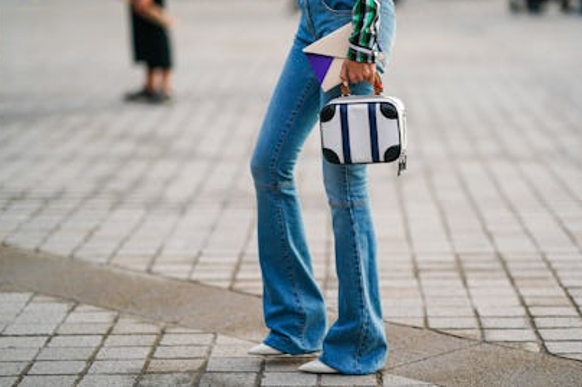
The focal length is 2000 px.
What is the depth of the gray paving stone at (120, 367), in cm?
672.0
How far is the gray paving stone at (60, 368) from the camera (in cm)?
672.0
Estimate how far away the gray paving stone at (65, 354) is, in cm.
696.1
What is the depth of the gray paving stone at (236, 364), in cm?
674.0
